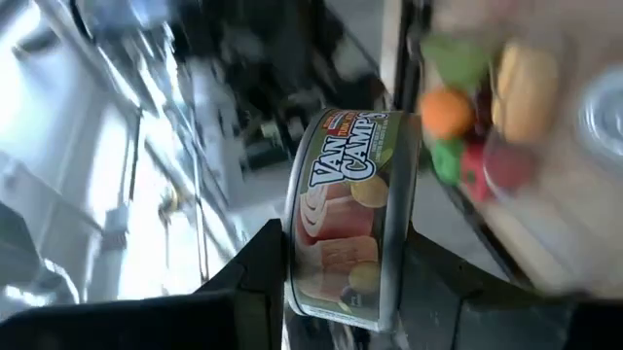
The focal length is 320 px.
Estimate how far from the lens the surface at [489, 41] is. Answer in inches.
14.8in
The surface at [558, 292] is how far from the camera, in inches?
17.6in
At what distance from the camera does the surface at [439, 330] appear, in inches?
2.6in
